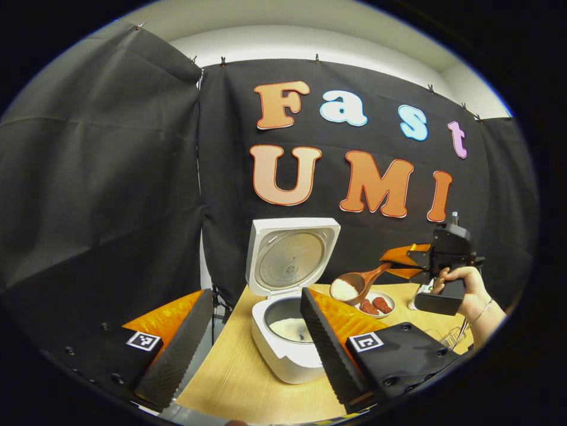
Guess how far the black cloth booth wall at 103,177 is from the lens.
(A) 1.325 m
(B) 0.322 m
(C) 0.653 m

(B) 0.322 m

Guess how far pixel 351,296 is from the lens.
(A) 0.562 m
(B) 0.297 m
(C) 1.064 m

(B) 0.297 m

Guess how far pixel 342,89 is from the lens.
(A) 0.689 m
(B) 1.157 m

(A) 0.689 m

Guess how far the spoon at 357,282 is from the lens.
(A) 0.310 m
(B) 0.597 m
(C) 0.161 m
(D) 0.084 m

(A) 0.310 m

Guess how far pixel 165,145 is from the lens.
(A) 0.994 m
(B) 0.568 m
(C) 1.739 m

(B) 0.568 m

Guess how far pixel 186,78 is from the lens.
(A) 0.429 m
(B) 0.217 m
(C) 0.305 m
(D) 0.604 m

(D) 0.604 m

